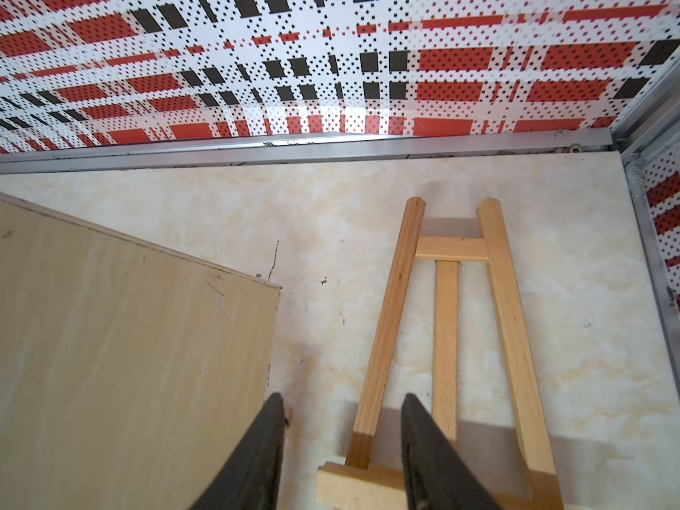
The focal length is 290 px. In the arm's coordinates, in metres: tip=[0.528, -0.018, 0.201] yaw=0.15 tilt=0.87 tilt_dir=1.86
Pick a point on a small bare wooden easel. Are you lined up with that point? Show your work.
Small bare wooden easel: pixel (355, 485)
Going straight down, the gripper lands at: (368, 392)
Gap right in the picture ≈ -0.010 m
Gap up in the picture ≈ -0.056 m
Picture right, in the arm's axes = (cos(yaw), sin(yaw)) = (cos(0.15), sin(0.15)) = (0.989, 0.149)
Picture up, in the arm's axes = (-sin(yaw), cos(yaw)) = (-0.149, 0.989)
Move = gap right * picture right + gap up * picture up = -0.010 * (0.989, 0.149) + (-0.056) * (-0.149, 0.989) = (-0.002, -0.057) m
Target = tip + move = (0.528, -0.018) + (-0.002, -0.057) = (0.526, -0.075) m
Length of the move = sqrt((-0.002)^2 + (-0.057)^2) = 0.057 m
Lined up (within 0.02 m)? 0.057 >= 0.02, so no
